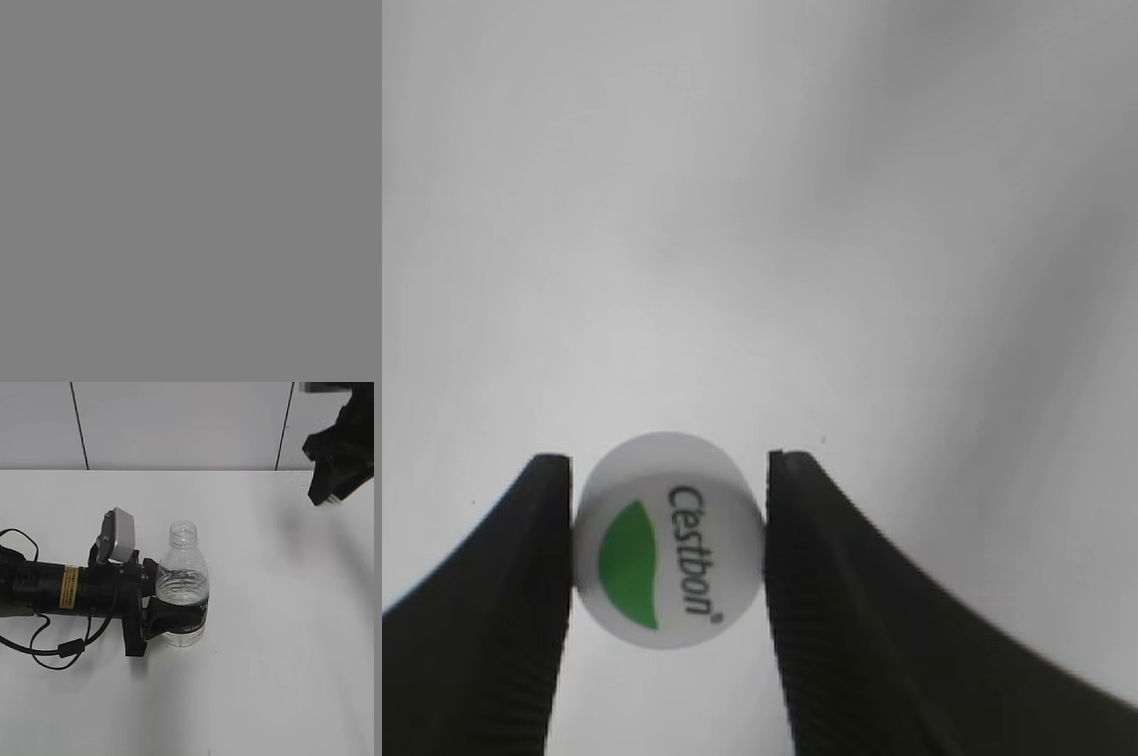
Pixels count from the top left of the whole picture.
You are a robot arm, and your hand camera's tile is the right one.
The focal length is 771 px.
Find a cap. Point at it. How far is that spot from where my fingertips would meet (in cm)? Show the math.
Where the fingertips would meet: pixel (673, 511), depth: about 12.1 cm
Cap: pixel (669, 551), depth: about 11.6 cm
Ahead = object depth - fingertip depth = 11.6 - 12.1 = -0.5 cm
Right of the fingertips: about 0.0 cm
Down from the fingertips: about 0.5 cm
Total distance = sqrt(ahead^2 + right^2 + down^2) = sqrt((-0.5)^2 + 0.0^2 + 0.5^2) = 0.7 cm
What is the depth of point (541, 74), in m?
0.272
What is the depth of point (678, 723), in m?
0.309
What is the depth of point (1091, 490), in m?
0.266
